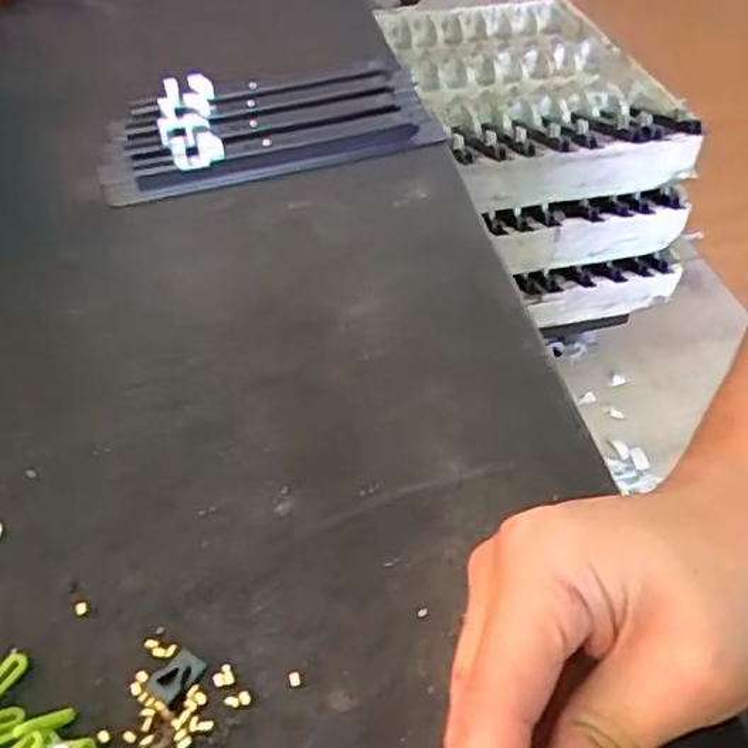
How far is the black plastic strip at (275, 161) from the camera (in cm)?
48.1
